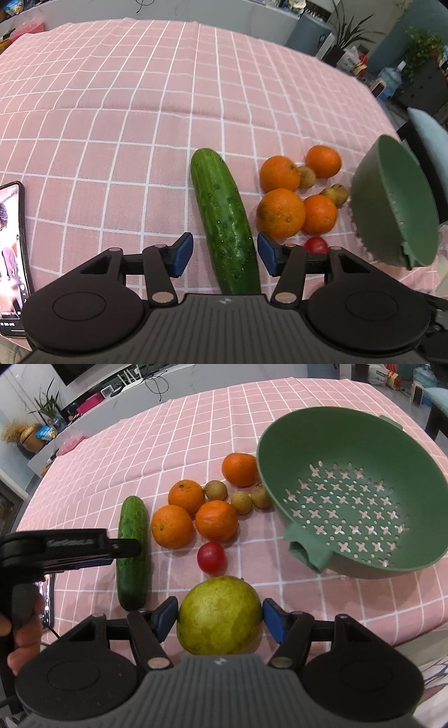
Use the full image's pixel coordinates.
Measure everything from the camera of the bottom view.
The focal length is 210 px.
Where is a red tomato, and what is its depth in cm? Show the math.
Pixel: (211, 558)
Edge pixels: (197, 561), (226, 556)
Size in the image = √((226 − 197)² + (561 − 556)²) = 29 px
Real size ≈ 2.9 cm
Distance = focal length × real size / size in the image = 210 × 2.9 / 29 = 21.0 cm
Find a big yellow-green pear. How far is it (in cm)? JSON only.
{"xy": [220, 615], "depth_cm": 11.6}
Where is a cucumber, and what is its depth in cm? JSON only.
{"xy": [132, 578], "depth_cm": 20.0}
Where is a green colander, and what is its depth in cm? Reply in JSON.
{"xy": [361, 498], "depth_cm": 20.6}
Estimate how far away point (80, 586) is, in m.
0.26
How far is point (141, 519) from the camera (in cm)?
24.3
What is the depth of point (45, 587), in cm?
26.2
